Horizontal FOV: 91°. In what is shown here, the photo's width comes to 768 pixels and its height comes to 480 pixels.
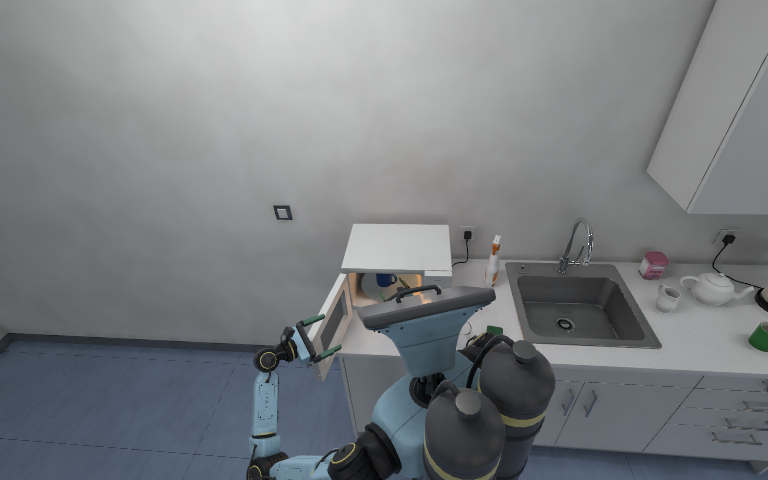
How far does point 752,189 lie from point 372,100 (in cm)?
137.2

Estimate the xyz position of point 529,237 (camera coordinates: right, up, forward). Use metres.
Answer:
(0.723, 0.012, 1.867)

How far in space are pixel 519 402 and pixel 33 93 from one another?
223.6cm

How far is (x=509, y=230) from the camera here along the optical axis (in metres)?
1.853

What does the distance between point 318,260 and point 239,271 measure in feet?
1.644

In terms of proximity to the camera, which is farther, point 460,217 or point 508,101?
point 460,217

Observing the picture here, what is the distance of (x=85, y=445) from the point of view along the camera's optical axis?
2.216 metres

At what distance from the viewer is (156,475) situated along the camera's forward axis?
2.065 metres

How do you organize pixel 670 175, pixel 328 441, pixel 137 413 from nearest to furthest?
pixel 670 175 → pixel 328 441 → pixel 137 413

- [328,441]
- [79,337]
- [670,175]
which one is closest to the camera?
[670,175]

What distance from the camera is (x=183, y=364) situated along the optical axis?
2630 millimetres

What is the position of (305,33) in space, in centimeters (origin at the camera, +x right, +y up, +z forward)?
(-29.3, 77.1, 140.3)

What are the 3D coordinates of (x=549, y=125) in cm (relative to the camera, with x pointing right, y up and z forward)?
(67.1, 46.4, 152.4)

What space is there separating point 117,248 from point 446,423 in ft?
7.481

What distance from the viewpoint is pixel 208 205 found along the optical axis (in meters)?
1.933

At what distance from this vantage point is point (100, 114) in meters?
1.680

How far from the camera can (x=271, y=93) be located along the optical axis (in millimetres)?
1551

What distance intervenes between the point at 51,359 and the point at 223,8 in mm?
2837

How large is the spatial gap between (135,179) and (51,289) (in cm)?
128.5

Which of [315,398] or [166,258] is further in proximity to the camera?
[315,398]

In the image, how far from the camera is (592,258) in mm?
1910

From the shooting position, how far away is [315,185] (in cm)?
180.0

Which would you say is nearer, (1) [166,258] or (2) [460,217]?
(2) [460,217]
